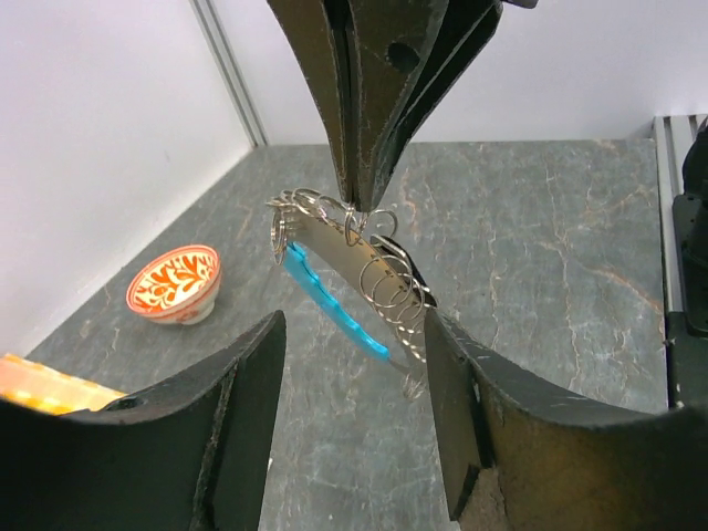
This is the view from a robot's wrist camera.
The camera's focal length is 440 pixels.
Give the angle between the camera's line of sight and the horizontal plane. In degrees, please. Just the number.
39

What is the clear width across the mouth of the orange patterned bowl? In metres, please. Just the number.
0.107

